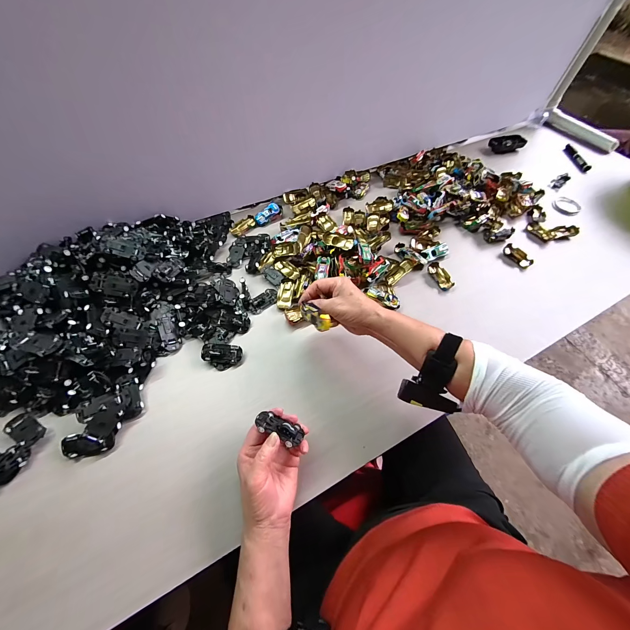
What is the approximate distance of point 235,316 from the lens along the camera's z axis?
484 millimetres

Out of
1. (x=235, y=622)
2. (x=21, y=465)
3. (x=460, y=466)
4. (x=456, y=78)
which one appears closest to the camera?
(x=235, y=622)

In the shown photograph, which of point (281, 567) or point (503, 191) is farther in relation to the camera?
point (503, 191)

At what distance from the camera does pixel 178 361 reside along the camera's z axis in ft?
1.484

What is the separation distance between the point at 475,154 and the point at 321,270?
69.6 centimetres

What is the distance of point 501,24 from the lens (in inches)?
28.05

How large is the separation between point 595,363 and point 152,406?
5.942ft

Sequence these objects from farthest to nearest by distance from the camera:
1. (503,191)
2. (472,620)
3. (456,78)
(456,78)
(503,191)
(472,620)

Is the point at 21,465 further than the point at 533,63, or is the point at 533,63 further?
the point at 533,63

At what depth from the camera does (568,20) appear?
26.91 inches

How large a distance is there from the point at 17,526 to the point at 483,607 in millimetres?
519

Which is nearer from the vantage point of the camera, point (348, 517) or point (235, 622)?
point (235, 622)

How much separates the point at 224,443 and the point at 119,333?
0.793 feet

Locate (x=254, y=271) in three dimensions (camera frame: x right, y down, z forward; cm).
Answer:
(-12.4, -8.9, 55.4)

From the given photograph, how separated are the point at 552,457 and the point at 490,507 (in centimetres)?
29.7

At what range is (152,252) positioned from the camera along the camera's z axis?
48.0cm

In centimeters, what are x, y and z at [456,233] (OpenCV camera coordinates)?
(33.1, -19.1, 62.9)

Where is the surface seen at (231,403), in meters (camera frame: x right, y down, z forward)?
(-0.132, 0.140, 0.424)

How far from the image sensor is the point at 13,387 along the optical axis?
0.384m

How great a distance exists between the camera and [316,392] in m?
0.437

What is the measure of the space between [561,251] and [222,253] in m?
0.739

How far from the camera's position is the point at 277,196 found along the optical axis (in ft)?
2.177

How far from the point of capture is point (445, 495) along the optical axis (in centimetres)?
49.6
